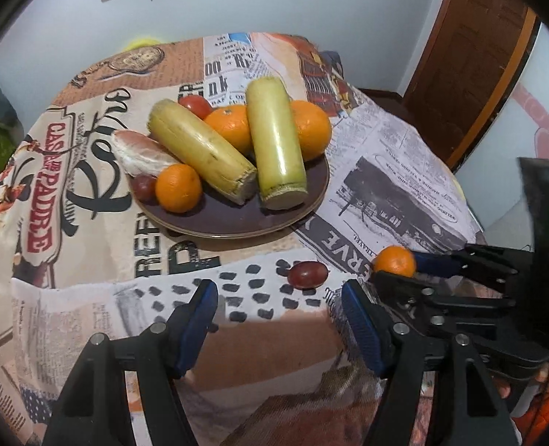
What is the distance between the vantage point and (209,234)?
144 millimetres

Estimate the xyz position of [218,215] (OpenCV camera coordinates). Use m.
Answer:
(-0.044, -0.006, 0.173)

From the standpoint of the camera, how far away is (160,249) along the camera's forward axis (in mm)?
161

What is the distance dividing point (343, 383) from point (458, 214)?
0.251 m

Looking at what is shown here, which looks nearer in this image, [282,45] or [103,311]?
[103,311]

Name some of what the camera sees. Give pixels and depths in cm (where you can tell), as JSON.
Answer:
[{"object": "wooden door", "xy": [470, 73]}, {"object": "red grape", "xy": [307, 275], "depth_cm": 14.8}, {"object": "tomato", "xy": [194, 105], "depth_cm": 19.8}, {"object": "small mandarin", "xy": [394, 265], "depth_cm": 14.9}, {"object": "peeled citrus segment", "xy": [143, 155], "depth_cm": 15.7}, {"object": "dark plate", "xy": [221, 216], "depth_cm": 17.3}]

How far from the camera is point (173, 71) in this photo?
0.328m

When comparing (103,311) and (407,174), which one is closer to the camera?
(103,311)

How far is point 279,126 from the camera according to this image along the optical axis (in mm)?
161

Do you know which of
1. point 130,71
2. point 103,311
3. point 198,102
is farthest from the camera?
point 130,71

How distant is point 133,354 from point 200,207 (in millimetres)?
131

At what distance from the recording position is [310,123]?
0.614 ft

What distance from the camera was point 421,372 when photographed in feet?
0.145

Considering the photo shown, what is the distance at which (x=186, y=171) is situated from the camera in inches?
5.97

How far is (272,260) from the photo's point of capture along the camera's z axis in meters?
0.163

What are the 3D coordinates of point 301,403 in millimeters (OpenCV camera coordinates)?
(16, 111, 106)

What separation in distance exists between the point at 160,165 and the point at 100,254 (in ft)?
0.300

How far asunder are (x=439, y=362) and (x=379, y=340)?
0.025 metres
